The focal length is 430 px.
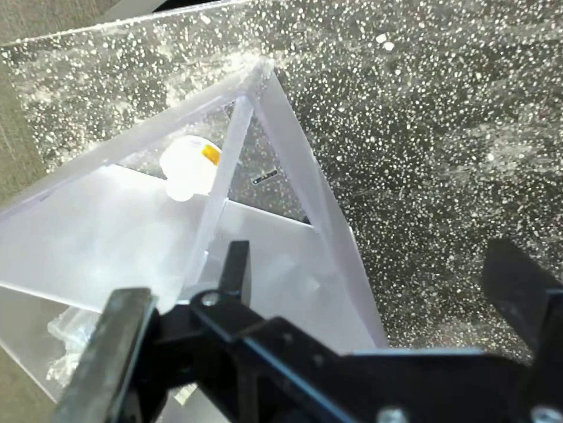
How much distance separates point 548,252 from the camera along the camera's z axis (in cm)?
33.8

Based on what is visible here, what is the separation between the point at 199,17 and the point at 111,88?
0.08m

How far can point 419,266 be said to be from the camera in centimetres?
35.1

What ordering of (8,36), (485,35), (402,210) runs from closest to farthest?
1. (485,35)
2. (402,210)
3. (8,36)

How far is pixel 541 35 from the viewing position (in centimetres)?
27.9

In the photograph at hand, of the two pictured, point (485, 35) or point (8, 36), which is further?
point (8, 36)

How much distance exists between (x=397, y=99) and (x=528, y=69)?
0.291 feet

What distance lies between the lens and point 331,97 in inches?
11.82

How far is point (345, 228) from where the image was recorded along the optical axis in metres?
0.34

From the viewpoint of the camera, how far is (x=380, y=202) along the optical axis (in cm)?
33.0

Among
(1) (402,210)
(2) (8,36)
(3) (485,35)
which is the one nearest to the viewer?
(3) (485,35)

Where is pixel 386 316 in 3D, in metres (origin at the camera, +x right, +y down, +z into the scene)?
(0.092, 0.092, 0.372)

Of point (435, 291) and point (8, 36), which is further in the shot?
point (8, 36)

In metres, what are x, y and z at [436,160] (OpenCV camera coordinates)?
(0.114, -0.038, 0.314)

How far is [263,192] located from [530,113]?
198 millimetres

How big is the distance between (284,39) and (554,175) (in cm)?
22.1

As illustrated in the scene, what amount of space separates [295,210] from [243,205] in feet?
0.13

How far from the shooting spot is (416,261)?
1.145 ft

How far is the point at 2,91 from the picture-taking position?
1151mm

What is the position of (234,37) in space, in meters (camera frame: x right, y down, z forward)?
(-0.031, -0.115, 0.288)

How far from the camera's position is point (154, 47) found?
29.2cm

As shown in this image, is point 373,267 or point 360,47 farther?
point 373,267
